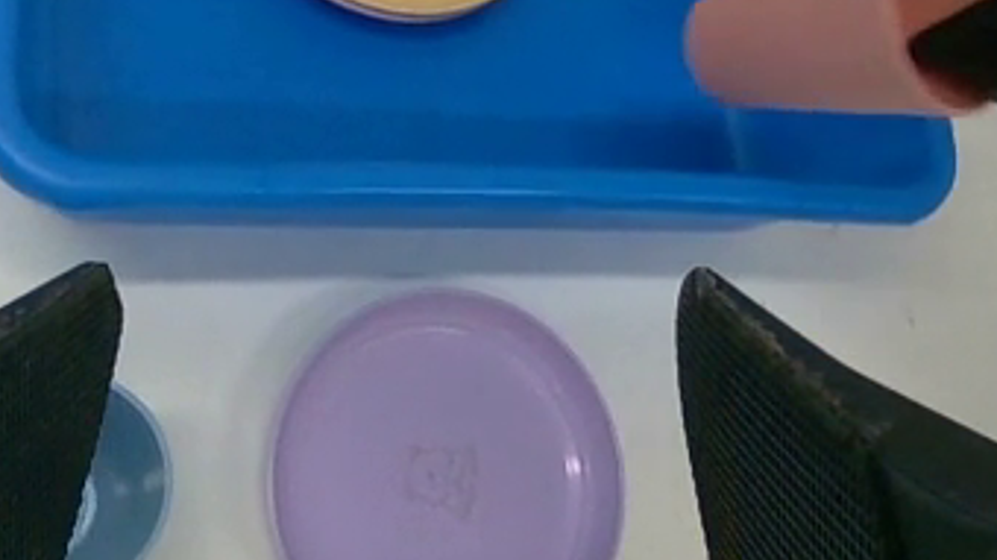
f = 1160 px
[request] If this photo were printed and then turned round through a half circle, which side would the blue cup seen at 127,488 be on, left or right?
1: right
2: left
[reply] 1
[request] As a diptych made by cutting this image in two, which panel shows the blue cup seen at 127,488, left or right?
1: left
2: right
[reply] 1
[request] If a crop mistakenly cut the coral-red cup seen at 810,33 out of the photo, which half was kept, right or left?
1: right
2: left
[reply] 2
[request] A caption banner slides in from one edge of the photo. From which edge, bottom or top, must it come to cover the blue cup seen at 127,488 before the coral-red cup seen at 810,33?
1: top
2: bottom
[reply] 2
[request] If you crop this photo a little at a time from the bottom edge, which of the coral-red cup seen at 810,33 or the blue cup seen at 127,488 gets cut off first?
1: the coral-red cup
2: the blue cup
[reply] 2
